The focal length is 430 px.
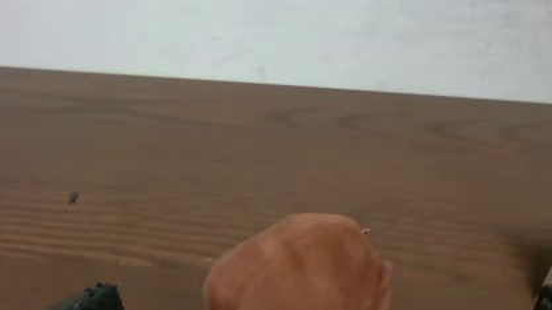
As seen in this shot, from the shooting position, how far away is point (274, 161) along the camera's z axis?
445 mm

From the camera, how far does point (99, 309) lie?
0.09m

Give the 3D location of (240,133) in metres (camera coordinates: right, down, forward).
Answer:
(-0.039, -0.024, 0.492)

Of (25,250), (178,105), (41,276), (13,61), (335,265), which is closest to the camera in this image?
(335,265)

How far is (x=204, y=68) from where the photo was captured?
1.986 ft

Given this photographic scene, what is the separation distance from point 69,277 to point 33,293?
0.074 feet

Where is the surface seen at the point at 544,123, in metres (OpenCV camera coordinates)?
(0.351, -0.042, 0.530)

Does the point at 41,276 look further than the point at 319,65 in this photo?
No

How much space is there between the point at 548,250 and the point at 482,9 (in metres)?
0.32

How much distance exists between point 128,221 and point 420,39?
41.0cm

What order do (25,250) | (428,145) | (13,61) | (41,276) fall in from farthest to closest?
(13,61)
(428,145)
(25,250)
(41,276)

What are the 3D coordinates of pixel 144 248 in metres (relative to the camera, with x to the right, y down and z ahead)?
(-0.100, 0.071, 0.342)

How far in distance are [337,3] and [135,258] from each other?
380 mm

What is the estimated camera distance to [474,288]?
1.005 ft

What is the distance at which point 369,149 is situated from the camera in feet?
1.53

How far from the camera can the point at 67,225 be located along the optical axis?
363 millimetres

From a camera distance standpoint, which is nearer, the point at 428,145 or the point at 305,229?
the point at 305,229

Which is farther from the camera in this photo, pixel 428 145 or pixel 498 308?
pixel 428 145

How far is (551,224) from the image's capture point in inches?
14.38

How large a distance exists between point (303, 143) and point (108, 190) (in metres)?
0.20

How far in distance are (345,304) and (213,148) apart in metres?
0.28

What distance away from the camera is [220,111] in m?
0.54

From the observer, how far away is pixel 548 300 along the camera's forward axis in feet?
0.26
